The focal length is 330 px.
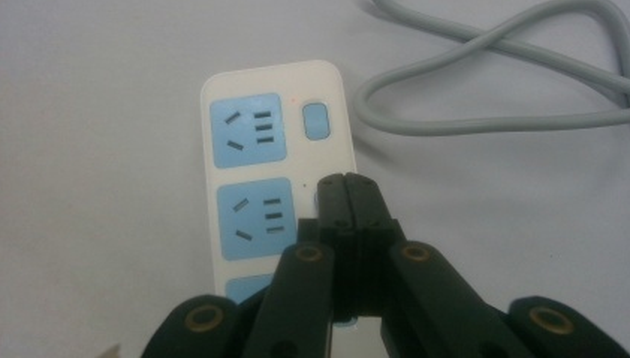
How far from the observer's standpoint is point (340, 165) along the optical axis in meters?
0.151

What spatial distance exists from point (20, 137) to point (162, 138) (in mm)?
83

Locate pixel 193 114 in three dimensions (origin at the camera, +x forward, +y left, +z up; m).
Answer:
(0.187, 0.070, 0.037)

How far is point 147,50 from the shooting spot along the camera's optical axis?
19.4cm

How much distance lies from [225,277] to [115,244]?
0.248ft

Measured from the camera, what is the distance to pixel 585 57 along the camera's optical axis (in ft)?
0.621

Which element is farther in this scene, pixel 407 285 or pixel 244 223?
pixel 244 223

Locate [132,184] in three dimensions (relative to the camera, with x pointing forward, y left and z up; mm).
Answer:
(180, 101, -3)

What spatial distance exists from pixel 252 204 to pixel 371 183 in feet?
0.191

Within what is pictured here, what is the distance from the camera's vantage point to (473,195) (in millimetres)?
177

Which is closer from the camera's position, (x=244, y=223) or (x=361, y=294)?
(x=361, y=294)

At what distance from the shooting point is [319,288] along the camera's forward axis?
0.204 ft

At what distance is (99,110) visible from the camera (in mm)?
188

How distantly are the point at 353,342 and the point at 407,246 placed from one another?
0.104 metres

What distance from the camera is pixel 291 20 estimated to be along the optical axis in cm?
19.6

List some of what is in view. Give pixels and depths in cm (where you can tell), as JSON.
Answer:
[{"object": "grey cable", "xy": [478, 123]}, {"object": "power strip", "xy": [249, 171], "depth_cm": 15.0}, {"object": "blue switch", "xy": [317, 120], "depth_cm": 15.5}]

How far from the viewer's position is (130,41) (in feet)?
0.640
